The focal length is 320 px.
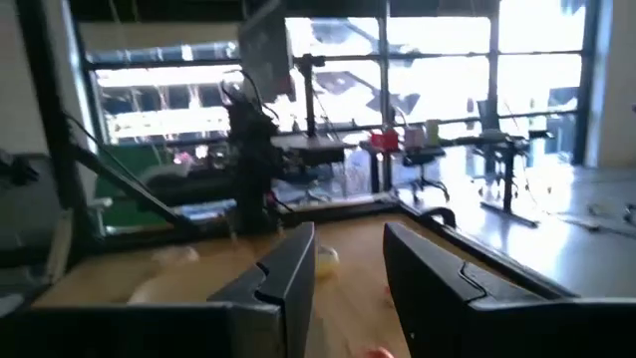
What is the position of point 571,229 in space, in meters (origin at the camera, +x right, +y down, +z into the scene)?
(2.066, 0.415, 2.574)

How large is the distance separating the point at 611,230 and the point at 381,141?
1972 millimetres

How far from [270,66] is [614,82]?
170.00 inches

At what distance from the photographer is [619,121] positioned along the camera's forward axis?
11.993 ft

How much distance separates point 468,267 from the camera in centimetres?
7.1

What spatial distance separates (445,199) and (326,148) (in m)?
2.91

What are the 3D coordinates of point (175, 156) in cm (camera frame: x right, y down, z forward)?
(-140.4, -22.6, 321.1)

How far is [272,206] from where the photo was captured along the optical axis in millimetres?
772

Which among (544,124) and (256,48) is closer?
(256,48)

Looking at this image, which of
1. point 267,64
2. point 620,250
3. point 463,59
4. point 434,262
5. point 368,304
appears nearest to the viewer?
point 434,262

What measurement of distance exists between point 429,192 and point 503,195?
790mm

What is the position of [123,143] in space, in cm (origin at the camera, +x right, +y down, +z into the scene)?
(-188.4, -34.6, 313.8)

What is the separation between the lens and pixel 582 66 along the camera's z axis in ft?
12.13

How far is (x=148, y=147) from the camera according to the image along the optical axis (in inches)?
119.26

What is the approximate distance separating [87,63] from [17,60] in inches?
30.09

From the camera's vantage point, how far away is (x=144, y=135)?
3143 mm

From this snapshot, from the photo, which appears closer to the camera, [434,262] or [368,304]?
[434,262]

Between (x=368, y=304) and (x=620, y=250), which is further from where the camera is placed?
(x=620, y=250)

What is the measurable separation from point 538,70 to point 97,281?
4.50m

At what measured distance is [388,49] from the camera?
11.320 ft

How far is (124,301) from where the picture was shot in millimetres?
490

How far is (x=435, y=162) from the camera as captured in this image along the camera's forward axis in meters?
3.71

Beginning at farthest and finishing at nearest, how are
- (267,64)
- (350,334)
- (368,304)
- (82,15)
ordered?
(82,15) → (267,64) → (368,304) → (350,334)
